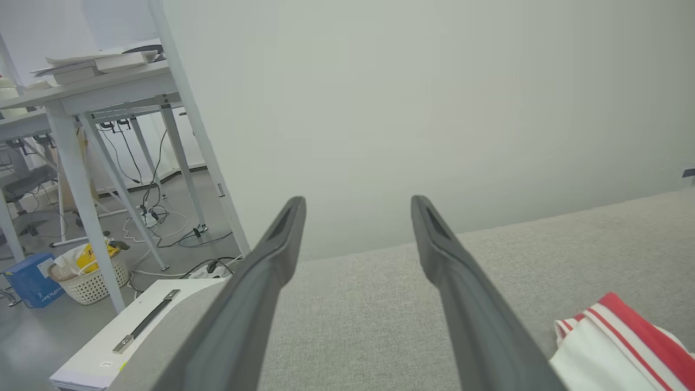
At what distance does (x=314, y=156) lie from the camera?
1.987 feet

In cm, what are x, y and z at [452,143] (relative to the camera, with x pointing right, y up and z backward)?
(23.5, 9.8, -58.8)

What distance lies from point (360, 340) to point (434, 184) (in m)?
0.433

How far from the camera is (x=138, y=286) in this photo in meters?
1.112

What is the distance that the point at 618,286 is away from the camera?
10.77 inches

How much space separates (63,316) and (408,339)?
58.09 inches

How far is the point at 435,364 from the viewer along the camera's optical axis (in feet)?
0.788

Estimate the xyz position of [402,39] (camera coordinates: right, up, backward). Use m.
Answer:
(0.108, 0.286, -0.511)

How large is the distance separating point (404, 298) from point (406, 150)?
358mm

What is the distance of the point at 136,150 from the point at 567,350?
10.166 feet

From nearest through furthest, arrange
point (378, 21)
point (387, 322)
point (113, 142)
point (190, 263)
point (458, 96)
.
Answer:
point (387, 322) < point (378, 21) < point (458, 96) < point (190, 263) < point (113, 142)

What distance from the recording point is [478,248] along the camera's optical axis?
1.287 ft

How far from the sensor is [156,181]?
7.211 ft

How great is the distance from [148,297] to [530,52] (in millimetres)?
1128

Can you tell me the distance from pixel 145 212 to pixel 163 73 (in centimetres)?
158.9

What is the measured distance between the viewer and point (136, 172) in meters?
2.456

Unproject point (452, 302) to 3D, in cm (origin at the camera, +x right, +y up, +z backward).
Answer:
(2.8, -3.1, -7.0)

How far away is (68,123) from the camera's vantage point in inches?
29.08

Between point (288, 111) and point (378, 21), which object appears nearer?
point (378, 21)

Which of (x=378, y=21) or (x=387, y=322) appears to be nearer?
(x=387, y=322)

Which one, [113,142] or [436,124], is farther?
[113,142]

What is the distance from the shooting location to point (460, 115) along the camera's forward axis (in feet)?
1.854

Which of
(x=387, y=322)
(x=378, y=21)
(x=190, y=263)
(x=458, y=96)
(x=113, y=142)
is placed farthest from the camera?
(x=113, y=142)
